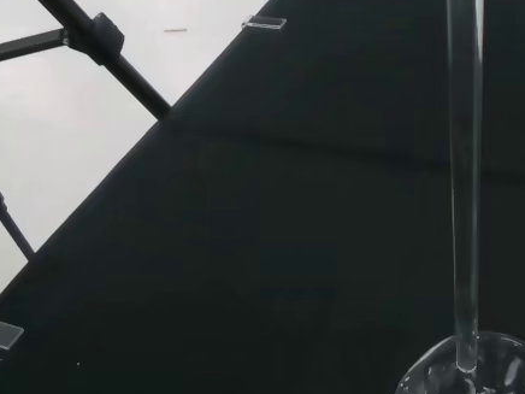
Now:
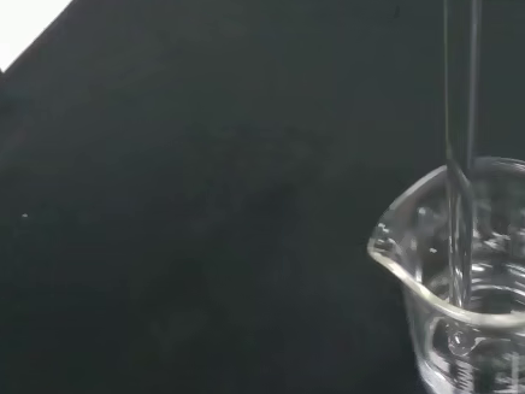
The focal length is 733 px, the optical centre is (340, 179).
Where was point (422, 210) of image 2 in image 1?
[431, 370]
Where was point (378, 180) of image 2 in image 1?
[383, 334]
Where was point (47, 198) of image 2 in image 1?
[97, 347]
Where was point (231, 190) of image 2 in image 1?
[258, 342]
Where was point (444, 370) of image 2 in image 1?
out of view
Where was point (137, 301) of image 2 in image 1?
out of view
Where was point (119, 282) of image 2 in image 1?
out of view
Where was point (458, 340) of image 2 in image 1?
out of view
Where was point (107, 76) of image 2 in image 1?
[146, 238]
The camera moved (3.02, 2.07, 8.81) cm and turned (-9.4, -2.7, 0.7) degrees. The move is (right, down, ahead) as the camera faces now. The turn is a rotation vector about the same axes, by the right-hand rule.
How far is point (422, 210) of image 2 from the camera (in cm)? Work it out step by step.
Match in image 1: (431, 370)
Lens distortion: small
With the camera's turn undone = (431, 370) rotated by (9.4, 2.7, -0.7) degrees = (465, 245)
Shift in x = 465 − 422 = 43 px
Pixels from centre = 465 − 340 = 125 px
Depth = (focal length × move right − pixels from centre × move ahead) ÷ shift = (733 × 3.02 − 125 × 8.81) ÷ 43 = (2213.66 − 1101.25) ÷ 43 = 1112.41 ÷ 43 = 25.9 cm
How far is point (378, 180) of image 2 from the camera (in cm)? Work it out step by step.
Match in image 1: (383, 334)
Lens distortion: small
With the camera's turn undone = (383, 334) rotated by (9.4, 2.7, -0.7) degrees = (418, 211)
Shift in x = 418 − 378 = 40 px
Pixels from centre = 418 − 340 = 78 px
Depth = (focal length × move right − pixels from centre × move ahead) ÷ shift = (733 × 3.02 − 78 × 8.81) ÷ 40 = (2213.66 − 687.18) ÷ 40 = 1526.48 ÷ 40 = 38.2 cm
